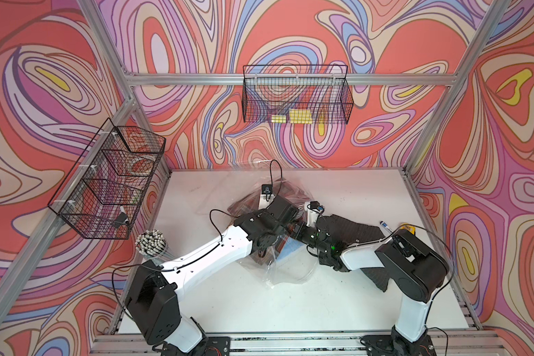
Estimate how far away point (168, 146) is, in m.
1.15
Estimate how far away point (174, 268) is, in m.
0.45
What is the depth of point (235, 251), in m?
0.51
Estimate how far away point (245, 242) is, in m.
0.53
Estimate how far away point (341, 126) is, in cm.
110.7
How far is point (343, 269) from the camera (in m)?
0.72
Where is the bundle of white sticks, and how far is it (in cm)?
(149, 242), 77.3 cm
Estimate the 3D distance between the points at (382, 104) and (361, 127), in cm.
12.3
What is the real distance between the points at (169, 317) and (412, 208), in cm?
103.2
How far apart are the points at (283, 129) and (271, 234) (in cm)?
65.5
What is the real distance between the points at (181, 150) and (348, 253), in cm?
88.6
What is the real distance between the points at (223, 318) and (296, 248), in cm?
34.6
